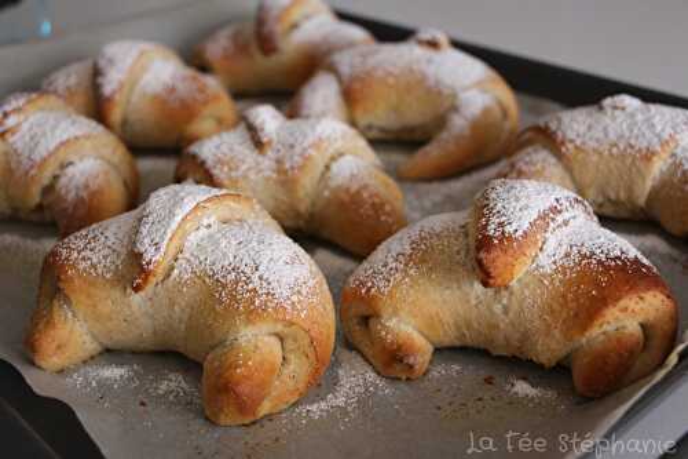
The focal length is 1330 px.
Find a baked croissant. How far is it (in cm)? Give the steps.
Location: (512, 290)
Endpoints: (347, 281), (674, 303)
Size in pixels = sqrt((674 - 347)^2 + (303 - 281)^2) = 328 px
Real size ≈ 11.5 cm
Distance from the camera = focal length * real size / size in pixels = 1330 * 11.5 / 328 = 46.6 cm
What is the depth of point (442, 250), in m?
0.48
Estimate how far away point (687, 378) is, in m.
0.43
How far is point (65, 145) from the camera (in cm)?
57.3
